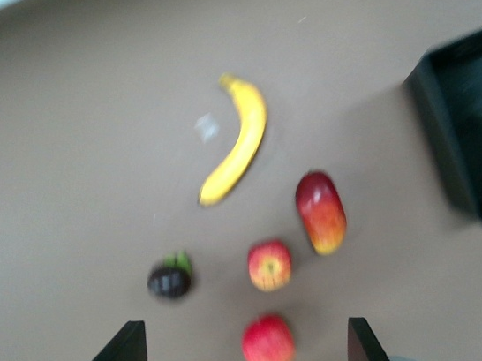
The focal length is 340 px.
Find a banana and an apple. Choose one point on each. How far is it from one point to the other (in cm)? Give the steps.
Banana: pixel (245, 95), depth ≈ 49.3 cm
Apple: pixel (269, 348), depth ≈ 48.4 cm
Offset in the image plane ≈ 36.2 cm
Depth offset = 49.3 − 48.4 = 0.9 cm
Straight-line distance = √(offset in the image plane² + depth offset²) = √(36.2² + 0.9²) = 36.2 cm
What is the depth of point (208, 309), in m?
0.54
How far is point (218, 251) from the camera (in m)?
0.53
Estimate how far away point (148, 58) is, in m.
0.50
